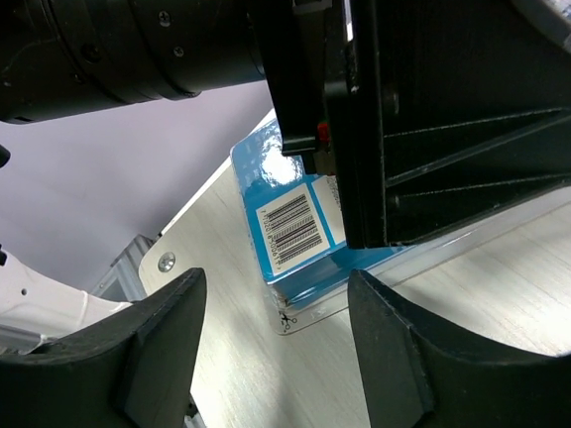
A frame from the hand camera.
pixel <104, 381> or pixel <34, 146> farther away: pixel <34, 146>
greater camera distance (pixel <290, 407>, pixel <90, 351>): pixel <290, 407>
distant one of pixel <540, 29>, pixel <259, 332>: pixel <259, 332>
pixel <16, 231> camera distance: 661 millimeters
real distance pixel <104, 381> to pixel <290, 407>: 94 millimeters
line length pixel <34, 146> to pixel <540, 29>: 701 millimeters
